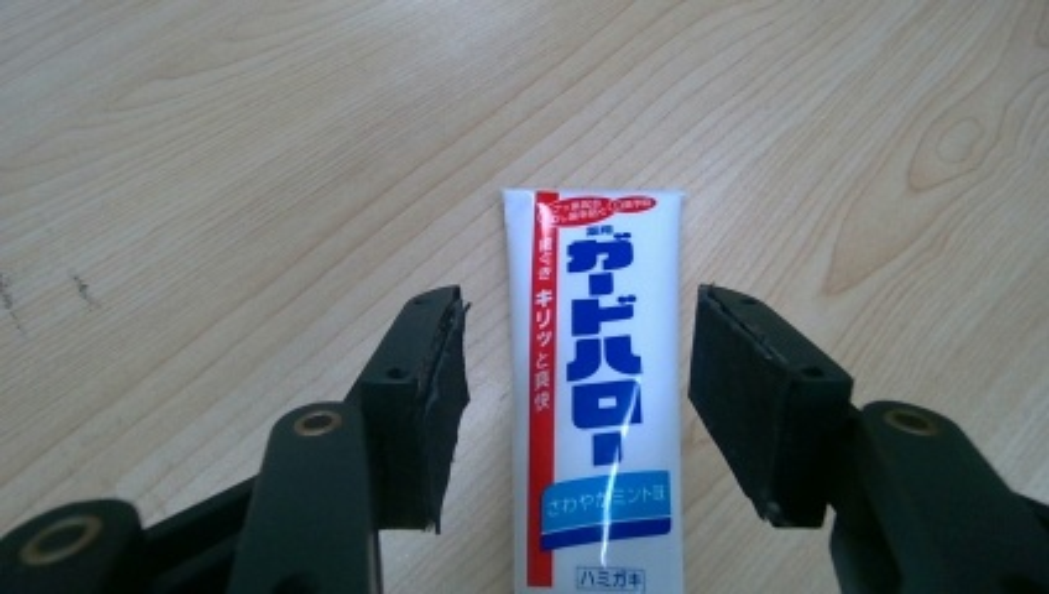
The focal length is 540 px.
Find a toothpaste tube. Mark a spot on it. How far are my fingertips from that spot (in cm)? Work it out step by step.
Where the fingertips would meet: pixel (573, 306), depth ~ 11.2 cm
Toothpaste tube: pixel (592, 241), depth ~ 16.5 cm
Ahead = object depth - fingertip depth = 16.5 - 11.2 = 5.3 cm
Right of the fingertips ~ 1.1 cm
Down from the fingertips ~ -1.9 cm
Total distance = sqrt(ahead**2 + right**2 + down**2) = sqrt(5.3**2 + 1.1**2 + (-1.9)**2) = 5.7 cm
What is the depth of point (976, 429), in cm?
16.3
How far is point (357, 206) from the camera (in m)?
0.19
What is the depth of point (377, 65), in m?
0.21
